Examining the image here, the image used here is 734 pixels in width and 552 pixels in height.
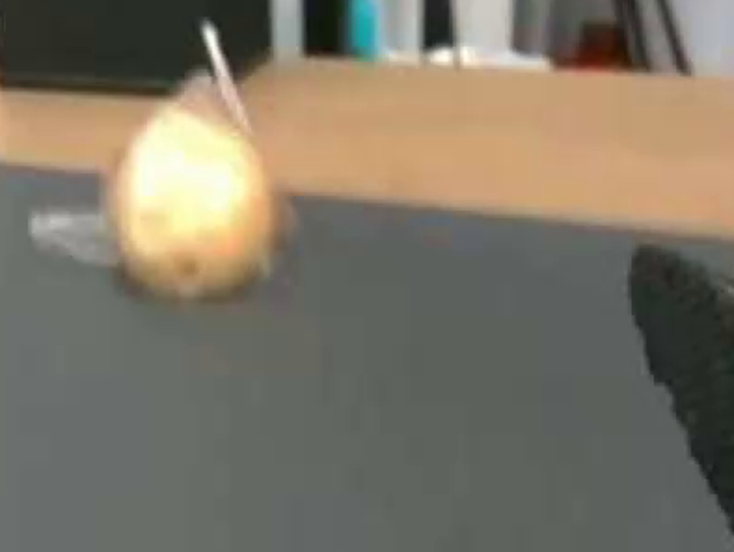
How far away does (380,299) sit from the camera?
419 mm

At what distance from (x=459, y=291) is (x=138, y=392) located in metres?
0.15

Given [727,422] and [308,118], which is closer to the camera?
[727,422]

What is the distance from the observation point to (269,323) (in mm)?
400

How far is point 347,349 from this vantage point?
0.38 meters

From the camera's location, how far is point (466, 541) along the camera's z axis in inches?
11.69

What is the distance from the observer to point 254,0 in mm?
705

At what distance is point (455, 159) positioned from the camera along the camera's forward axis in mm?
558

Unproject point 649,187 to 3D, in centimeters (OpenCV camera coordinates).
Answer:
(14.5, -3.5, 51.9)

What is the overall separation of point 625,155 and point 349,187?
15.7cm

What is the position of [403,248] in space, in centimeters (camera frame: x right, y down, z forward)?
(1.6, -1.0, 45.7)

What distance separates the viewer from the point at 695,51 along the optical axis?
9.576 ft

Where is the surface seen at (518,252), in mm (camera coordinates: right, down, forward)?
(69, -8, 456)

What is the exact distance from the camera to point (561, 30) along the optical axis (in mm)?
2942

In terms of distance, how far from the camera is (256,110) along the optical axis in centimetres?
64.0

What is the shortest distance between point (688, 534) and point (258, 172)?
0.681ft

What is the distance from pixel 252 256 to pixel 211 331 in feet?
0.11

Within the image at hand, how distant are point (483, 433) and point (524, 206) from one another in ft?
0.58

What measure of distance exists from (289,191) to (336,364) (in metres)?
0.16
